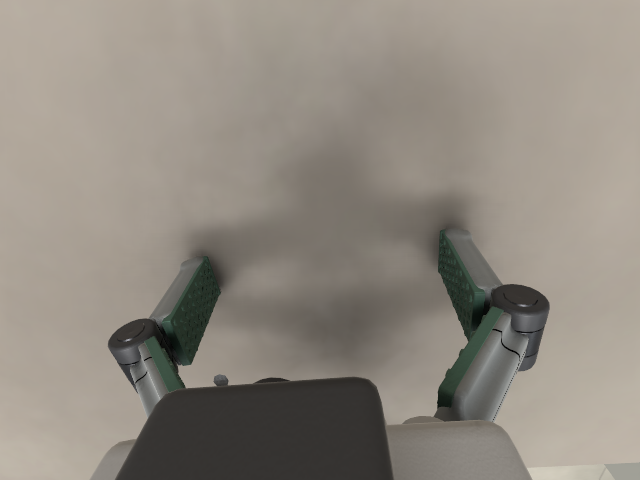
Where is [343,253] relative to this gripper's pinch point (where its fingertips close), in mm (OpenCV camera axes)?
(11, -4, -2)

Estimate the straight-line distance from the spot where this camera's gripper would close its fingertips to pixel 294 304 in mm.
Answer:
33

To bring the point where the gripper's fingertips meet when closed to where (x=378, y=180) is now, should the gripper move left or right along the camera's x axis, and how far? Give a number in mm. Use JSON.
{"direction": "right", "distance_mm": 25}

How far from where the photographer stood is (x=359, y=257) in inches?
6.16

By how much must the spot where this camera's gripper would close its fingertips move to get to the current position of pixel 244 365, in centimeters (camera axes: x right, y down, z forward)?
(-5.1, 7.0, 3.8)

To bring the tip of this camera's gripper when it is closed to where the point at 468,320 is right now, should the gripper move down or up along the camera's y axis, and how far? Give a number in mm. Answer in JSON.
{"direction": "down", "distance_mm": 18}

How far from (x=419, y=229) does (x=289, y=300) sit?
8.0 cm

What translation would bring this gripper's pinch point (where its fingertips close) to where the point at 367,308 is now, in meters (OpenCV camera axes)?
(0.026, 0.028, 0.014)

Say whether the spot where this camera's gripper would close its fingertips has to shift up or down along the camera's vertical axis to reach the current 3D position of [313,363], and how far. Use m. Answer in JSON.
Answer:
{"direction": "down", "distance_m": 0.068}

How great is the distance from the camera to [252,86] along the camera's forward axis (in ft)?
0.40

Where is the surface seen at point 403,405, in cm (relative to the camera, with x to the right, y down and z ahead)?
(5.9, 11.6, 21.1)

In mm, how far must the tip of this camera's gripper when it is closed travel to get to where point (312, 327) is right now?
47

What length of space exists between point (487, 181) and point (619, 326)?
12.9 centimetres

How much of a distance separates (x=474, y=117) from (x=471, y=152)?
1.4cm

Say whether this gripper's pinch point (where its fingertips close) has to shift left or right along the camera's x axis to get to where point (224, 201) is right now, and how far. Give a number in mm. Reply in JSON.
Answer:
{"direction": "left", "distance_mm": 47}

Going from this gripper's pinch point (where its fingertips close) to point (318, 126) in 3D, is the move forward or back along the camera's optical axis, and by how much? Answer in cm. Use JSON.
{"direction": "back", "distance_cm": 3.1}

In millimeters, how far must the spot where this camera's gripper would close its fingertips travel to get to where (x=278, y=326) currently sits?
53

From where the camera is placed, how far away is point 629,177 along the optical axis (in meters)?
0.13

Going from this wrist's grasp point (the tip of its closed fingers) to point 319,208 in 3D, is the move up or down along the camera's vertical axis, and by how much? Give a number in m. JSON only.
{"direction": "up", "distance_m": 0.027}

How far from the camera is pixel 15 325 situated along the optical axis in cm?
18.5
